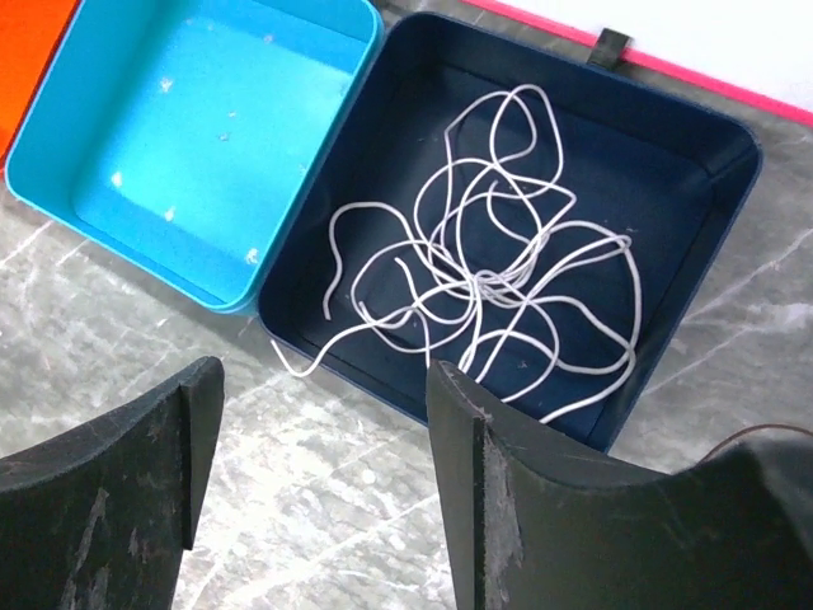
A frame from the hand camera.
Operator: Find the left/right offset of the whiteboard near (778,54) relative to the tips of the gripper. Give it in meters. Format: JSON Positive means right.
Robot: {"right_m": 0.195}
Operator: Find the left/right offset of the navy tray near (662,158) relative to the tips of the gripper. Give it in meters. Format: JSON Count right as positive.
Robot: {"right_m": 0.174}
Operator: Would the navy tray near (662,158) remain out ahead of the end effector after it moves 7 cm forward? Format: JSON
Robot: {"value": true}
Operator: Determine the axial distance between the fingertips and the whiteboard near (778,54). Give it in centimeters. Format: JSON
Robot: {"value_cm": 15.7}
